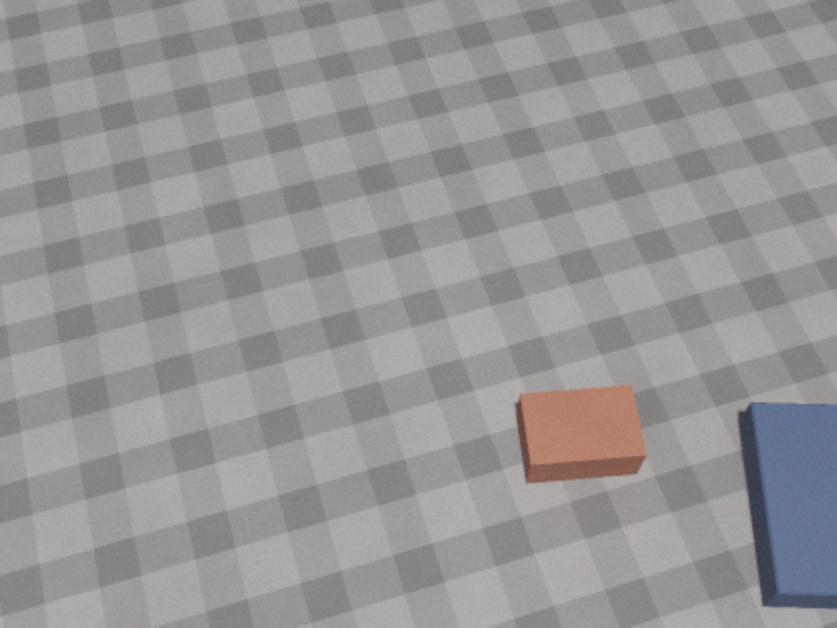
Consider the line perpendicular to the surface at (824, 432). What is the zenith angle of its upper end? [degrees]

0

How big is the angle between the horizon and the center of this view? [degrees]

60

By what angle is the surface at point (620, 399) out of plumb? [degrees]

90

